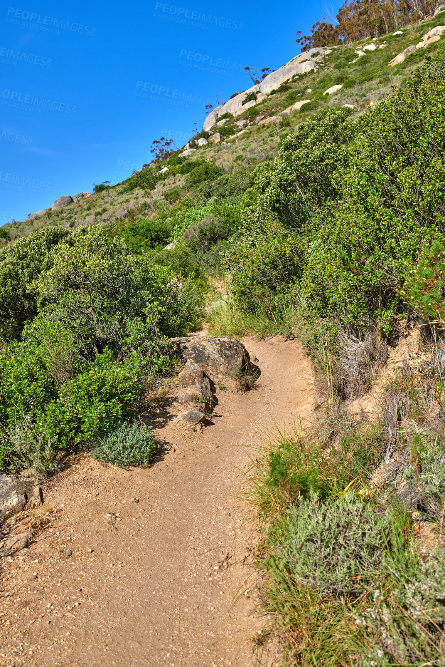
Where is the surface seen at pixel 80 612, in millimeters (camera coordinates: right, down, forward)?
(-1053, 2066, 2621)

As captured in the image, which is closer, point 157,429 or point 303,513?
point 303,513

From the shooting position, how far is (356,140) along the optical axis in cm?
621

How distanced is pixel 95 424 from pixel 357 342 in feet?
11.5

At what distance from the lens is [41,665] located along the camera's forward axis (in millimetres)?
2229

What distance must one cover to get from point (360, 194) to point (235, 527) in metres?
4.52

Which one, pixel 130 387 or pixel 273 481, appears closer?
pixel 273 481

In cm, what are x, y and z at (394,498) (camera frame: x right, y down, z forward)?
(124, 119, 254)

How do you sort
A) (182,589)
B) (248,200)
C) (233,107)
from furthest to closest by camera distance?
(233,107)
(248,200)
(182,589)

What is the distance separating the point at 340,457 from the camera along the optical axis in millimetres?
3311

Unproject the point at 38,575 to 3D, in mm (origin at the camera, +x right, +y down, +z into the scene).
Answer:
(-1511, 1994, 2916)

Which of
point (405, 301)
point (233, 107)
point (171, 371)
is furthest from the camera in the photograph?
point (233, 107)

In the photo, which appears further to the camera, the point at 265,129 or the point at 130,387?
the point at 265,129

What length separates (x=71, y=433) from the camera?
4.25m

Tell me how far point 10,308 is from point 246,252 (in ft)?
21.2

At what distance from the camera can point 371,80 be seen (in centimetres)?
2427

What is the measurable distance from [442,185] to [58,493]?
18.1 ft

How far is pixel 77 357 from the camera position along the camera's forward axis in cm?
524

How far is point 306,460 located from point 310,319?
2644mm

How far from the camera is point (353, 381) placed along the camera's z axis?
14.6 ft

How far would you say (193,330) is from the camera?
409 inches

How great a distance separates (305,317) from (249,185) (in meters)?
14.2

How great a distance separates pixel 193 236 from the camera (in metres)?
14.9
